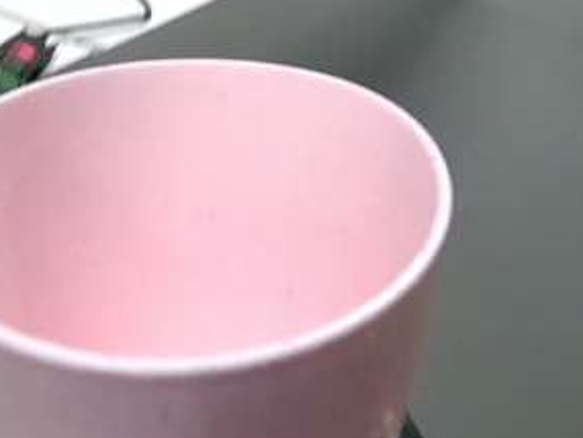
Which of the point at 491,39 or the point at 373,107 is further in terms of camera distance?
the point at 491,39

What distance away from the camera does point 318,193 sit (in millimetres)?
132

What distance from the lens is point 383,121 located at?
122mm

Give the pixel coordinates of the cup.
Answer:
[178,305]

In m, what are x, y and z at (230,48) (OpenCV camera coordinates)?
(-0.052, -0.146, 0.664)

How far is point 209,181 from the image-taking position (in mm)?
136

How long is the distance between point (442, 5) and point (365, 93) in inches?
31.65

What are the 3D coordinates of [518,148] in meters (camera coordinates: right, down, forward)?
(0.173, -0.055, 0.610)

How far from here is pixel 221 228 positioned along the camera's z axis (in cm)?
14.0

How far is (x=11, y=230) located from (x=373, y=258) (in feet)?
0.182

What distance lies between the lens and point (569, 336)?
0.431 meters

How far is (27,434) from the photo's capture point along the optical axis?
0.084 m

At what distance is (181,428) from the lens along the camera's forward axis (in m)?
0.077

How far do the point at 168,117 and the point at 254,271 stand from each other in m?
0.032

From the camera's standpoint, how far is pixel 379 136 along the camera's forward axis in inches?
4.83

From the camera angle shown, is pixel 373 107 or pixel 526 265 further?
pixel 526 265

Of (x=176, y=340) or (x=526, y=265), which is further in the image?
(x=526, y=265)

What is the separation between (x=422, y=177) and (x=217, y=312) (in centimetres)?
5.3
